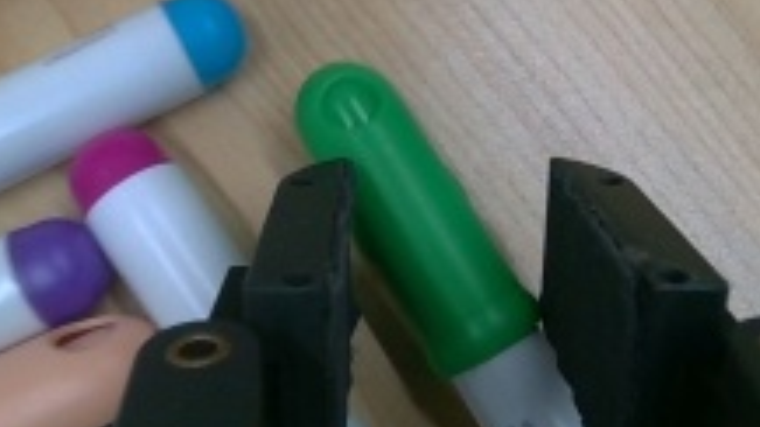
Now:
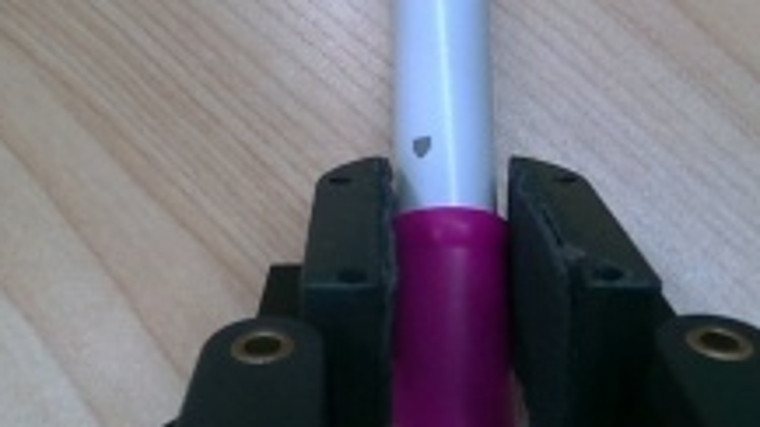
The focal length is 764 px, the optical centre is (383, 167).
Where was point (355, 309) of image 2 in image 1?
on the gripper
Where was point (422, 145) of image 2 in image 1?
hidden
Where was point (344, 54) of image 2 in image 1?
hidden
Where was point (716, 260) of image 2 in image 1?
out of view
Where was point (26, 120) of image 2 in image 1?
hidden
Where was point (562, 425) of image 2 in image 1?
on the gripper
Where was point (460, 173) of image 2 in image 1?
out of view
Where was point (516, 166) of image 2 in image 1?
on the gripper
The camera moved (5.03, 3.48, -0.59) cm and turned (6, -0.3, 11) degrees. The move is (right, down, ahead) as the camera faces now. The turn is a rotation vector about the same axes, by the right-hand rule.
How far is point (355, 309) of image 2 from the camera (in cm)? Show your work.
Match in image 1: it moves with the camera, so can't triangulate
Depth ≈ 7.1 cm
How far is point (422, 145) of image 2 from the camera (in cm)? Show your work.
Match in image 1: hidden, so can't triangulate
Depth ≈ 9.2 cm
